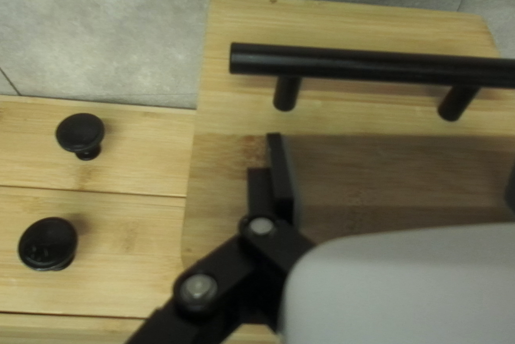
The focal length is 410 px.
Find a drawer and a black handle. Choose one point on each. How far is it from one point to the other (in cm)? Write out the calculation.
Drawer: pixel (16, 156), depth ≈ 27.7 cm
Black handle: pixel (79, 132), depth ≈ 26.8 cm
Offset in the image plane ≈ 4.9 cm
Depth offset = 27.7 - 26.8 = 0.9 cm
Distance = sqrt(offset in the image plane^2 + depth offset^2) = sqrt(4.9^2 + 0.9^2) = 5.0 cm
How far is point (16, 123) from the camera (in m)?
0.294
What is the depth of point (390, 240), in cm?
8.1
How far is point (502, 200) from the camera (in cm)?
15.6
